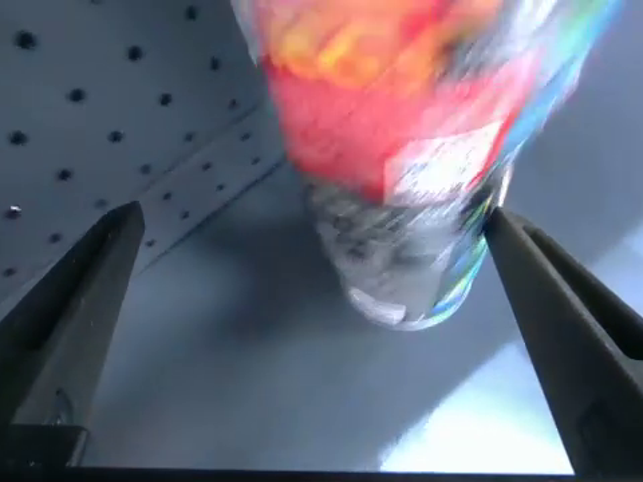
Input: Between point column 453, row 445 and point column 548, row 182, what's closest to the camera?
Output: Point column 453, row 445, I think.
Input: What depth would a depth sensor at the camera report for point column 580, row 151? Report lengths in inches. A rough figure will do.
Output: 10 inches, roughly.
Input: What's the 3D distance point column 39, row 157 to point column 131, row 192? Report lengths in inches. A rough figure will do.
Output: ~2 inches
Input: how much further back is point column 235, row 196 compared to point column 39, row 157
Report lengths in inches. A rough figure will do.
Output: Depth difference is 4 inches.
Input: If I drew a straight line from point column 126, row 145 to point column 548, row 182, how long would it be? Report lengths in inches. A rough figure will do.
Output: Just about 9 inches.
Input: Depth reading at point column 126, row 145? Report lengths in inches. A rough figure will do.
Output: Its depth is about 7 inches.
